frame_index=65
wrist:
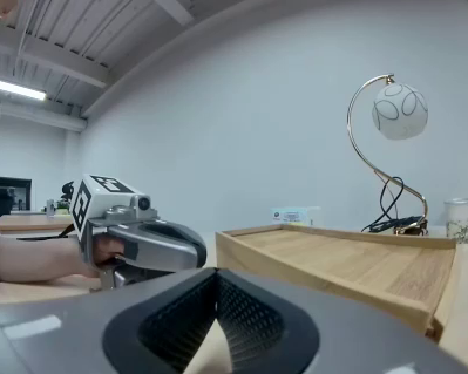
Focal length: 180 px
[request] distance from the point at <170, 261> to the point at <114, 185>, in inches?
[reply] 5.9 in
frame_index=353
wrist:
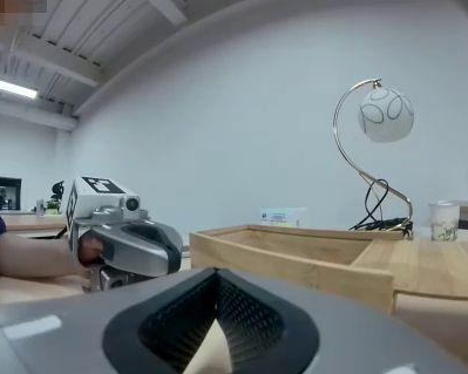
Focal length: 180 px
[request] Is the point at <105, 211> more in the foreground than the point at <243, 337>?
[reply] No
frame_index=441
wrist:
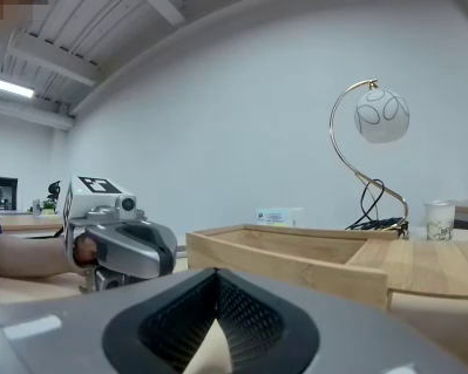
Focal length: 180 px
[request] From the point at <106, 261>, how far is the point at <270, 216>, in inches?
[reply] 17.7 in
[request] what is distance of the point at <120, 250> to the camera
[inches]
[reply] 5.0 in
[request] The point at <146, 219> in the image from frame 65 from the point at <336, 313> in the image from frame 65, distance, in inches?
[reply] 8.8 in
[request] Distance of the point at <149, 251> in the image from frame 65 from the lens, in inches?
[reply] 6.0 in
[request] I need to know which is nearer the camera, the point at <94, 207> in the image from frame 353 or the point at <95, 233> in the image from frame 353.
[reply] The point at <95, 233> in the image from frame 353
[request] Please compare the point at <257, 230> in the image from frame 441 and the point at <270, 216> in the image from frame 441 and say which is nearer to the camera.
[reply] The point at <257, 230> in the image from frame 441
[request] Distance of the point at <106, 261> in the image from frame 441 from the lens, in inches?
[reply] 5.2 in
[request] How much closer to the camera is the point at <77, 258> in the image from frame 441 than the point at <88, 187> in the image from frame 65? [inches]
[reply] 1.4 in
